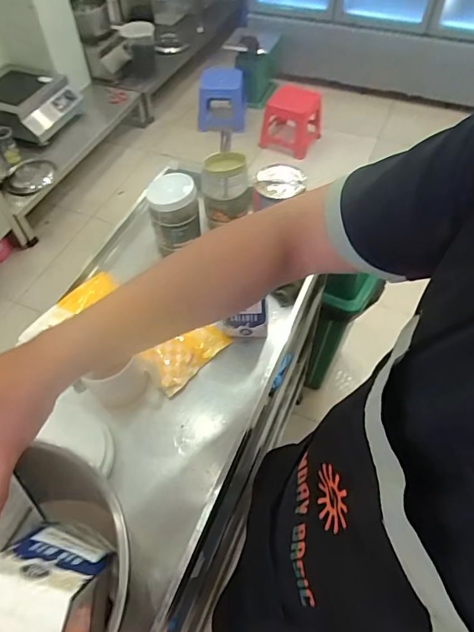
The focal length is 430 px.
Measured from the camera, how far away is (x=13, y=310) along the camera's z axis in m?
1.885

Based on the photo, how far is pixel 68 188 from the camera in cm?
218.9

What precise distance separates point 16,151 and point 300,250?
2.181 meters

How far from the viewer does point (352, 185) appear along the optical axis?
34.5cm

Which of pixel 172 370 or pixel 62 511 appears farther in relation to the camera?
pixel 172 370

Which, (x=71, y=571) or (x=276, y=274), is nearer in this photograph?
(x=71, y=571)

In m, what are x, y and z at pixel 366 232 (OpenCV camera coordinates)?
(0.097, -0.063, 0.328)

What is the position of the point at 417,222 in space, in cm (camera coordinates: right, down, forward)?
(12.5, -6.5, 30.7)

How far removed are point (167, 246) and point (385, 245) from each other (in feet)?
1.829

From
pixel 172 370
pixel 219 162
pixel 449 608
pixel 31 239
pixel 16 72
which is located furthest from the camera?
pixel 16 72

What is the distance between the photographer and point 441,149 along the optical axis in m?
0.299

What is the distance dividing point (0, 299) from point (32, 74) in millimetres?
1309

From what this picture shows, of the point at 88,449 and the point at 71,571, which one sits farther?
the point at 88,449

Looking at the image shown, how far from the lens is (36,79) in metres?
2.285

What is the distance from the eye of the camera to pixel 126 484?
0.604 m

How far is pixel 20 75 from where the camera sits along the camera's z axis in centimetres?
225.4

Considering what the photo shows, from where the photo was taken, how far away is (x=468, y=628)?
20.3 centimetres

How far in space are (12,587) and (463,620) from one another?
268mm

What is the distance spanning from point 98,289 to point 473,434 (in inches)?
26.97

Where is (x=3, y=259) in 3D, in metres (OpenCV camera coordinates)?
(-1.117, -0.272, 2.020)

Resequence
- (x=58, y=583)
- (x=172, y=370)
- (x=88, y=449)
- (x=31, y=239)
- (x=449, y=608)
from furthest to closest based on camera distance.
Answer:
1. (x=31, y=239)
2. (x=172, y=370)
3. (x=88, y=449)
4. (x=58, y=583)
5. (x=449, y=608)

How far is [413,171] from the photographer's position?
1.022 feet

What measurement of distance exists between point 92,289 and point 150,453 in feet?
1.041
